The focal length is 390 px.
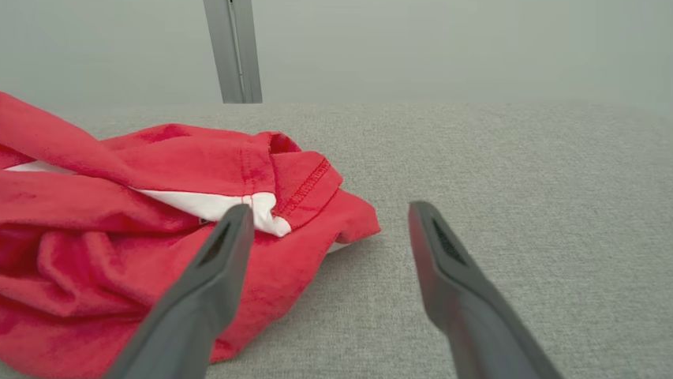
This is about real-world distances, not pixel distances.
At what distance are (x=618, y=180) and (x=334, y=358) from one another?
0.835ft

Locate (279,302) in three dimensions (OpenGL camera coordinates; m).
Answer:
(-0.025, -0.049, -0.169)

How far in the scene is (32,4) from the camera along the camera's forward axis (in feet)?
1.996

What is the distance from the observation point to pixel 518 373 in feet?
0.204

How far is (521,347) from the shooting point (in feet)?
0.215

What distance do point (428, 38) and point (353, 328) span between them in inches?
23.23

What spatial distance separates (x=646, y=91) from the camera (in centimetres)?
71.7

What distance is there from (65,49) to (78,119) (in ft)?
1.326

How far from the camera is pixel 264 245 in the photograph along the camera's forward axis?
0.609 ft

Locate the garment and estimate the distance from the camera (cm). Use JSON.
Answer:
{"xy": [87, 225], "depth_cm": 17.9}

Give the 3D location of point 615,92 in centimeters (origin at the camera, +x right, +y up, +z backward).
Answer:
(50.5, 17.6, -71.9)

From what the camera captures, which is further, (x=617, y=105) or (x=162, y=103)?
(x=162, y=103)

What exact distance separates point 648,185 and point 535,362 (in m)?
0.303

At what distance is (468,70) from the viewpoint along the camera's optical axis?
0.693m

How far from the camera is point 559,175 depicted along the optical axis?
0.297m

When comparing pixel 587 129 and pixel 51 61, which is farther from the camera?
pixel 51 61

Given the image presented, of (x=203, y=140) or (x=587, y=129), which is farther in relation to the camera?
(x=587, y=129)

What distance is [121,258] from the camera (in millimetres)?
184
